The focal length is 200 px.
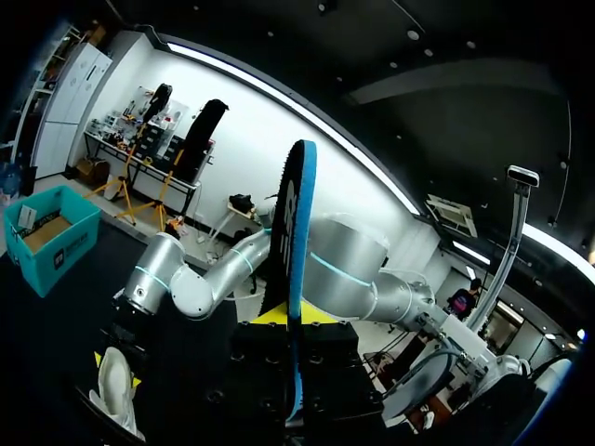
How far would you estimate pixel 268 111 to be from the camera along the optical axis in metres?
2.71

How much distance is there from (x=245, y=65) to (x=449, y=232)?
5.22m

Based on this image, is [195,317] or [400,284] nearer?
[195,317]

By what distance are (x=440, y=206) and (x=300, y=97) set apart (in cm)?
289.4

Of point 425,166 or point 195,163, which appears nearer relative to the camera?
point 195,163

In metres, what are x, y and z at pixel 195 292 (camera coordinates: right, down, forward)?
(-0.214, 0.138, 0.366)

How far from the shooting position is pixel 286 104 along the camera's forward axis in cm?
264.9

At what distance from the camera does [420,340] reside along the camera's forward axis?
0.75 metres

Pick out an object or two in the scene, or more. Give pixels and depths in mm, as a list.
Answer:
- insole (296, 280): 91 mm

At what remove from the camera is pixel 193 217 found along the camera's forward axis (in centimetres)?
287.8

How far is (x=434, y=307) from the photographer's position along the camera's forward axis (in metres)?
0.43

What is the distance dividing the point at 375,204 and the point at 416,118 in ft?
6.60

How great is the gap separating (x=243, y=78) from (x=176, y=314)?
3.06 metres

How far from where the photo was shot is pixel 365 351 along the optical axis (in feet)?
7.28

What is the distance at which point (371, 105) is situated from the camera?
2544 mm

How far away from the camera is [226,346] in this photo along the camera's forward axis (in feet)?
1.80

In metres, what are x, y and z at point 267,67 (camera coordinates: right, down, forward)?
(-0.421, -2.388, 2.171)

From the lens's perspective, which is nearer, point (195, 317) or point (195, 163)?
point (195, 317)
